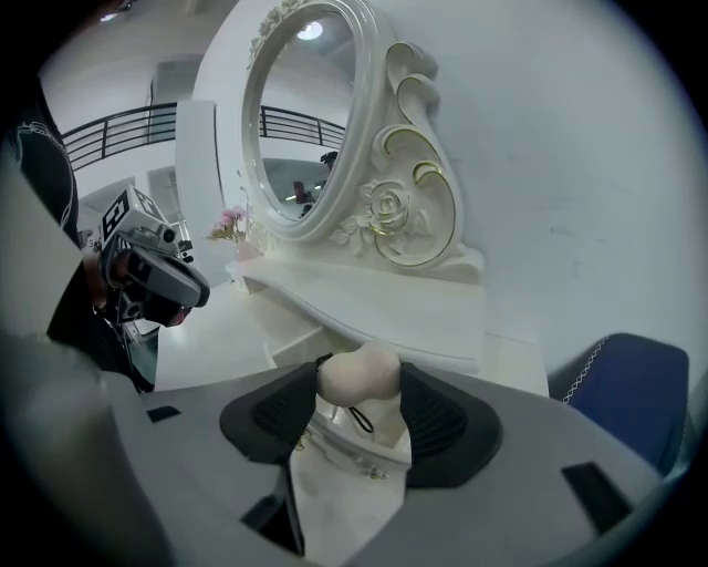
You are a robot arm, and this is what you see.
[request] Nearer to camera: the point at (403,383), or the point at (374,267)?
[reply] the point at (403,383)
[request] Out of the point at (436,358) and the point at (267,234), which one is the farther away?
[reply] the point at (267,234)
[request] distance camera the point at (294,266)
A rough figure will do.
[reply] ~376 millimetres
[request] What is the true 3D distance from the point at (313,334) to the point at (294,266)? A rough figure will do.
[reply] ~228 millimetres
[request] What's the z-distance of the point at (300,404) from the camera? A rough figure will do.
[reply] ~82 millimetres
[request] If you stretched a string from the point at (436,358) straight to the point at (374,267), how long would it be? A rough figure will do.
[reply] ~186 millimetres
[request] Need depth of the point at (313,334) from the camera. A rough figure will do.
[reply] ~191 millimetres
